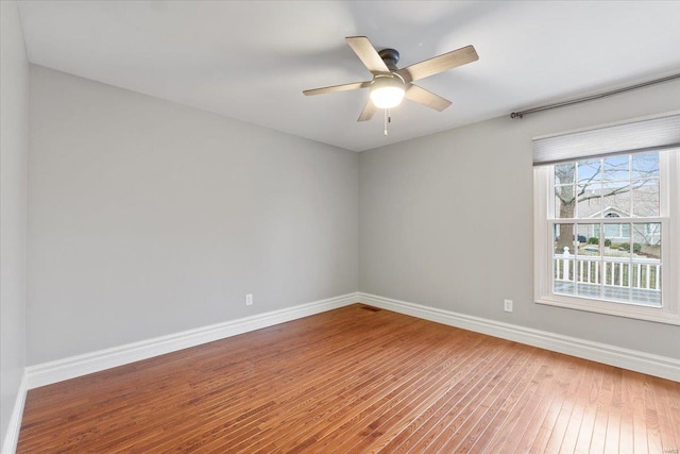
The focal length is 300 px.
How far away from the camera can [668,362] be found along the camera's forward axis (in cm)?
248

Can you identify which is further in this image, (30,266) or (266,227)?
(266,227)

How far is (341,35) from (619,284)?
10.7 feet

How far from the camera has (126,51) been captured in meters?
2.20

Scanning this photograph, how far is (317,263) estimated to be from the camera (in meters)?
4.41

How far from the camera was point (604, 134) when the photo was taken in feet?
9.10

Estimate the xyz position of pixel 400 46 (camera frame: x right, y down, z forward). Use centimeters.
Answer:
(42, -128, 214)

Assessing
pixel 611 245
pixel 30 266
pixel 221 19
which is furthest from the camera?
pixel 611 245

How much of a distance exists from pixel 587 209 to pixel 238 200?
3695mm

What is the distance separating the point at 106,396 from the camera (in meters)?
2.24

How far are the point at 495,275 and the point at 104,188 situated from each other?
4056 millimetres

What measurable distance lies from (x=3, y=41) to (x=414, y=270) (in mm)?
4139

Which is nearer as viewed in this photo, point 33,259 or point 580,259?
point 33,259

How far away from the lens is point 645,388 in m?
2.33

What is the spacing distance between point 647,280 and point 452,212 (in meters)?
1.87

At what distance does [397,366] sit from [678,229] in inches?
102

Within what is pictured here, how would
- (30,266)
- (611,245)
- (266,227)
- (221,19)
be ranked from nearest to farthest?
1. (221,19)
2. (30,266)
3. (611,245)
4. (266,227)

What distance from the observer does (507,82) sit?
8.70 ft

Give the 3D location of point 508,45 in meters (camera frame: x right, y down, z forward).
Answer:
(1.18, -1.28, 2.12)

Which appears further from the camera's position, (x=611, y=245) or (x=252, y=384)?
(x=611, y=245)

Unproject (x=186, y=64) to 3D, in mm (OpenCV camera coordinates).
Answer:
(-1208, -1279, 2375)

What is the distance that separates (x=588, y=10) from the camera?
1789 mm

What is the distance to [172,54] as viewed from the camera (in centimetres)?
225
